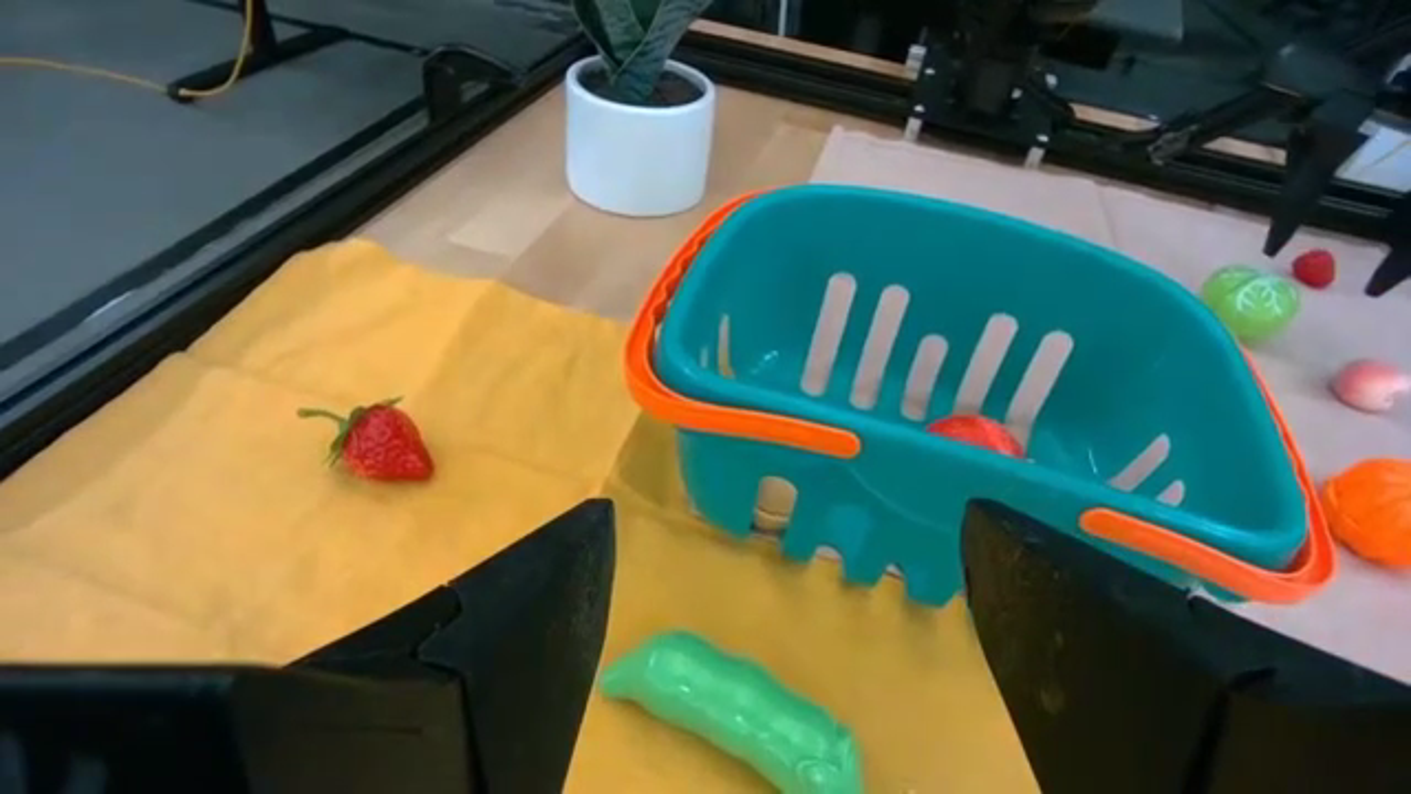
Input: In this frame rotated by 180 degrees, is the small strawberry at pixel (380, 448) to the left or right of the green pea pod?
Output: Right
Input: If the gripper drifted off the small strawberry at pixel (380, 448) and ended up over the green pea pod, which way did it drift, left or right?
Output: Right
Input: Printing this photo line by line beginning at the top, would the small strawberry at pixel (380, 448) start printing later than the green pea pod?
Output: No
Input: If a printer prints this photo starting from its bottom edge, which of the small strawberry at pixel (380, 448) or the green pea pod gets printed first?
Output: The green pea pod
